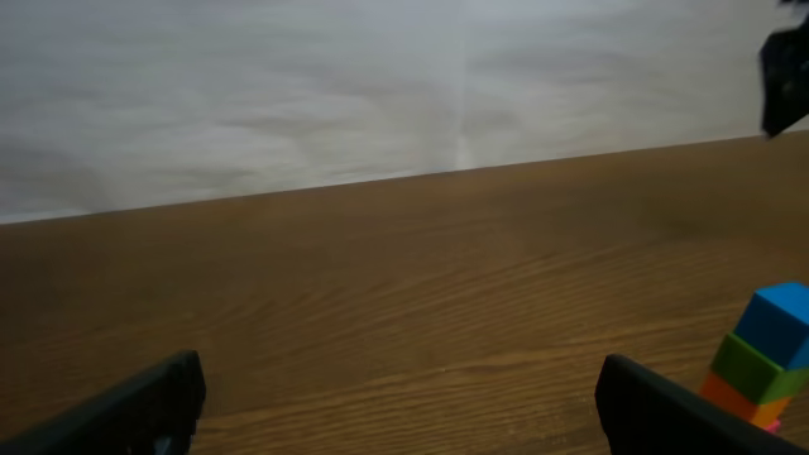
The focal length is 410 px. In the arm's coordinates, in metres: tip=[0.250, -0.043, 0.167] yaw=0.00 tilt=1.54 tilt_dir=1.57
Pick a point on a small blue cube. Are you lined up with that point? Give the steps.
Small blue cube: at (774, 324)
Spot straight below the gripper: below the picture
Error right in the picture ~ 0.180 m
Error up in the picture ~ 0.099 m
Picture right, in the arm's axes = (cos(yaw), sin(yaw)) = (cos(0.00), sin(0.00)) = (1.000, 0.000)
Picture up, in the arm's axes = (-sin(yaw), cos(yaw)) = (0.000, 1.000)
Move = error right * picture right + error up * picture up = 0.180 * (1.000, 0.000) + 0.099 * (0.000, 1.000) = (0.180, 0.099) m
Target = tip + move = (0.250, -0.043) + (0.180, 0.099) = (0.430, 0.056) m
Distance to move = sqrt(0.180**2 + 0.099**2) = 0.205 m
Lined up (within 0.02 m)? 0.205 >= 0.02, so no
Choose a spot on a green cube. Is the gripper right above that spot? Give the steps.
Green cube: at (742, 365)
Spot straight below the gripper: below the picture
Error right in the picture ~ 0.174 m
Error up in the picture ~ 0.097 m
Picture right, in the arm's axes = (cos(yaw), sin(yaw)) = (cos(0.00), sin(0.00)) = (1.000, 0.000)
Picture up, in the arm's axes = (-sin(yaw), cos(yaw)) = (0.000, 1.000)
Move = error right * picture right + error up * picture up = 0.174 * (1.000, 0.000) + 0.097 * (0.000, 1.000) = (0.174, 0.097) m
Target = tip + move = (0.250, -0.043) + (0.174, 0.097) = (0.424, 0.054) m
Distance to move = sqrt(0.174**2 + 0.097**2) = 0.199 m
Lined up (within 0.02 m)? 0.199 >= 0.02, so no
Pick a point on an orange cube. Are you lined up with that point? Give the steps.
Orange cube: at (717, 391)
Spot straight below the gripper: below the picture
Error right in the picture ~ 0.173 m
Error up in the picture ~ 0.103 m
Picture right, in the arm's axes = (cos(yaw), sin(yaw)) = (cos(0.00), sin(0.00)) = (1.000, 0.000)
Picture up, in the arm's axes = (-sin(yaw), cos(yaw)) = (0.000, 1.000)
Move = error right * picture right + error up * picture up = 0.173 * (1.000, 0.000) + 0.103 * (0.000, 1.000) = (0.173, 0.103) m
Target = tip + move = (0.250, -0.043) + (0.173, 0.103) = (0.423, 0.060) m
Distance to move = sqrt(0.173**2 + 0.103**2) = 0.201 m
Lined up (within 0.02 m)? 0.201 >= 0.02, so no
